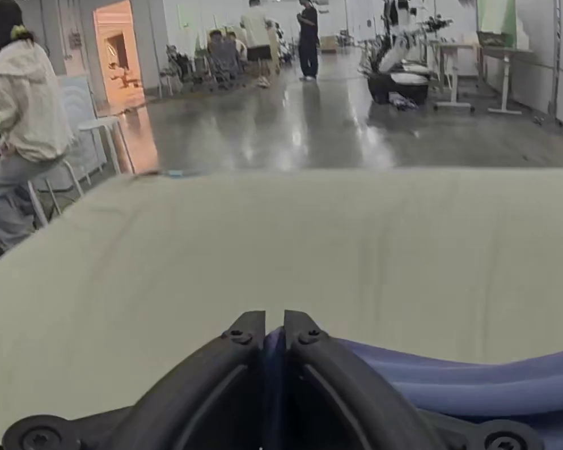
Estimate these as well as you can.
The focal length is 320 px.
Question: Which has more distance from the camera: point (x=110, y=196) or point (x=417, y=328)?
Answer: Point (x=110, y=196)

Question: Depth reading at point (x=152, y=291)?
Answer: 18.4 inches

Question: In this picture, how far from the camera is point (x=398, y=287)?
Answer: 16.9 inches

Question: Tell me the distance between the camera and point (x=393, y=209).
Answer: 24.1 inches

Question: Using depth, how far is point (x=110, y=196) from point (x=152, y=291)?
Answer: 18.1 inches

Question: Point (x=398, y=287) and point (x=115, y=373): distance?
Answer: 15.1 inches

Question: Let me know whether point (x=115, y=373) is farther from the camera than 10 inches.
Answer: Yes

Question: Estimate the real-world distance between point (x=422, y=332) and point (x=417, y=328).
Answer: 0.3 inches

